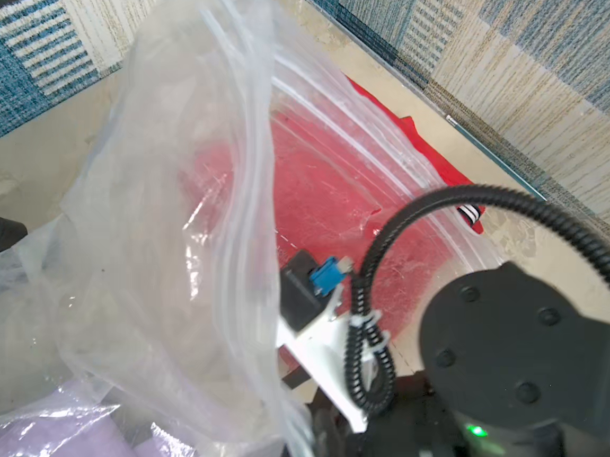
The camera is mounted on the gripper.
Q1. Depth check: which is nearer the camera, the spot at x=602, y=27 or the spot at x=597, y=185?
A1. spot at x=602, y=27

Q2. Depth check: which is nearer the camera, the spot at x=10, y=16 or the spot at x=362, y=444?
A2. spot at x=362, y=444

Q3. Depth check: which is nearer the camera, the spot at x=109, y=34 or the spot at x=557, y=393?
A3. spot at x=557, y=393

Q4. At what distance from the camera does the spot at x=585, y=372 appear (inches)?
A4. 4.5

